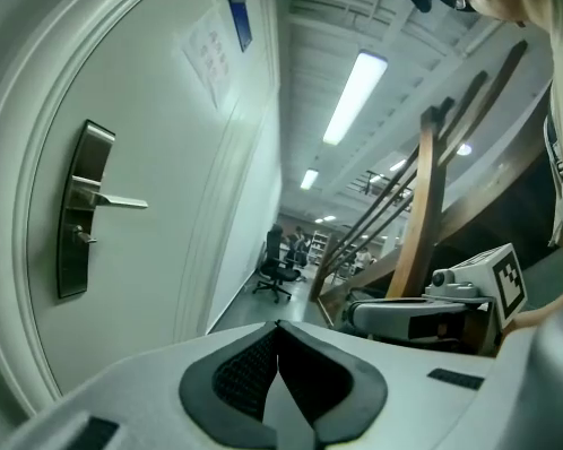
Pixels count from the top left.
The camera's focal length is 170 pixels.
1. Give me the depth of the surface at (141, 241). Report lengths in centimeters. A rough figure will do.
Close to 39 cm.
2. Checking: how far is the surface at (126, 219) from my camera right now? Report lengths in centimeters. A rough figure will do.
Depth: 32 cm.
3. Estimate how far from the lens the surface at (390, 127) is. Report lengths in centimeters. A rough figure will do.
It's 158 cm away.
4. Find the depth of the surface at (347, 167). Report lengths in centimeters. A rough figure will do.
I'd say 287 cm.
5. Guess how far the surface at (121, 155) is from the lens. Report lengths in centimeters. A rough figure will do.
Its depth is about 26 cm.
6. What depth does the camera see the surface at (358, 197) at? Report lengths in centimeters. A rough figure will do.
I'd estimate 349 cm.
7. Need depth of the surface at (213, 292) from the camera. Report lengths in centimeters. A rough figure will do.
About 103 cm from the camera.
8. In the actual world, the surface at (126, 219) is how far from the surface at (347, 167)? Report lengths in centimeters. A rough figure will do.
Straight line: 314 cm.
